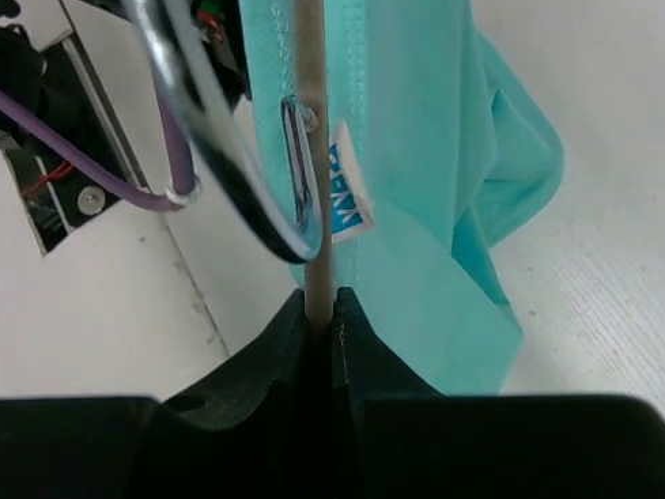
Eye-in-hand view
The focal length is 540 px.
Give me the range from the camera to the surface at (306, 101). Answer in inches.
5.2
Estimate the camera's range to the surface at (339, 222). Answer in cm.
14.5
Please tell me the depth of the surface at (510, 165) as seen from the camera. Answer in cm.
41.0
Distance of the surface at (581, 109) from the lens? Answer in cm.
43.7
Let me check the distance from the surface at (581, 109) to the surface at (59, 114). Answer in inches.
18.3
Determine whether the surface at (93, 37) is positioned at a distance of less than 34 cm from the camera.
nope
